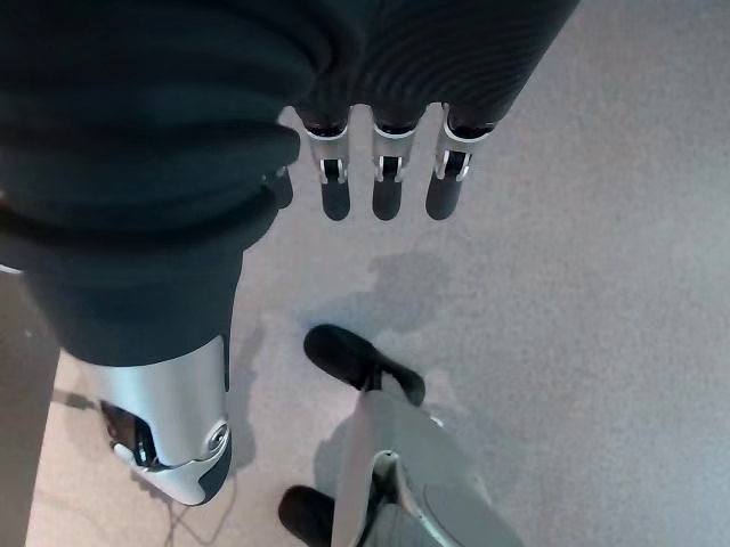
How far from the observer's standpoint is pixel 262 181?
0.081 meters

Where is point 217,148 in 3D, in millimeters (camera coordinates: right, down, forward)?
(-23, -25, 64)

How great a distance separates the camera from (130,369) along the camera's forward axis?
0.100 meters

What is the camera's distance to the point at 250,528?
0.571 m

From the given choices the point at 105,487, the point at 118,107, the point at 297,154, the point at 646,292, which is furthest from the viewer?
the point at 105,487

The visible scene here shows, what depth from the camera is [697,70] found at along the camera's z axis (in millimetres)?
492

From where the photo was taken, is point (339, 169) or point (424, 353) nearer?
point (339, 169)

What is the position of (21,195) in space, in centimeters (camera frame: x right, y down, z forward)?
(-5.5, -1.6, 6.1)

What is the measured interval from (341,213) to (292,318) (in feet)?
1.308

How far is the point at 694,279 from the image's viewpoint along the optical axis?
1.618ft

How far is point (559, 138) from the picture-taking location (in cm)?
52.0

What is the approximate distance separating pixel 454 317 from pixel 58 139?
528mm

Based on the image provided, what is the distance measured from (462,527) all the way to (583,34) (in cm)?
64.6

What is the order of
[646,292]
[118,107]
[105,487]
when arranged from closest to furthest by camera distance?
[118,107], [646,292], [105,487]

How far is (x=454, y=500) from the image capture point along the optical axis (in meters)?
0.220

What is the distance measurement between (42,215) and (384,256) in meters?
0.509

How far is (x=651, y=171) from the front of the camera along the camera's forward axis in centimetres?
50.1

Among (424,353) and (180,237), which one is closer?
(180,237)

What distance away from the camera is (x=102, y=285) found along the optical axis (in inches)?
2.78

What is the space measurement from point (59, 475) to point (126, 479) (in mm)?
124

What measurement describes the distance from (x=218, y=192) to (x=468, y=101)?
0.077 metres

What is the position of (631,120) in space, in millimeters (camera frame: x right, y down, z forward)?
(395, -238, 505)

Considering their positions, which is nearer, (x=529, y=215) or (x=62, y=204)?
(x=62, y=204)
